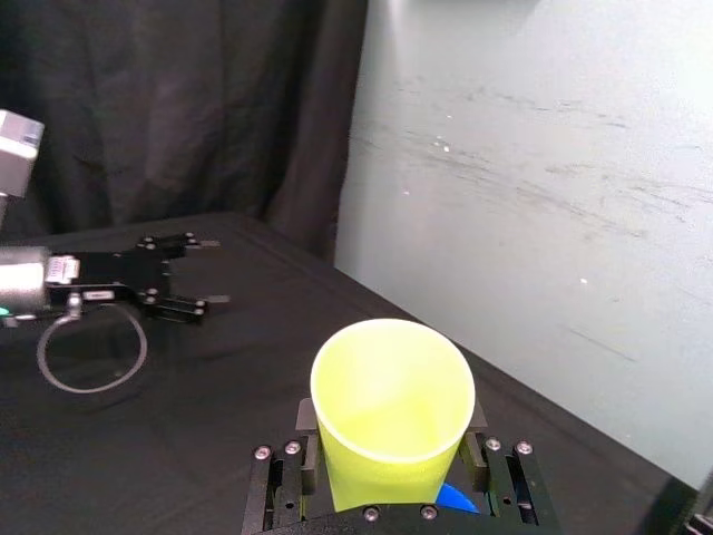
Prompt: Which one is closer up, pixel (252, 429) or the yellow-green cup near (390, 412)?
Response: yellow-green cup near (390, 412)

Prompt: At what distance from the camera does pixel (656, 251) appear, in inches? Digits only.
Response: 23.5

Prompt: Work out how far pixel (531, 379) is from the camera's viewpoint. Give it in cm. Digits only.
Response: 79.1

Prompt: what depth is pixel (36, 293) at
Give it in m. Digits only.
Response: 0.359

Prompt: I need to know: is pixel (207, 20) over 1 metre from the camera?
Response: No

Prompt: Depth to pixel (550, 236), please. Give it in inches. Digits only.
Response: 27.9

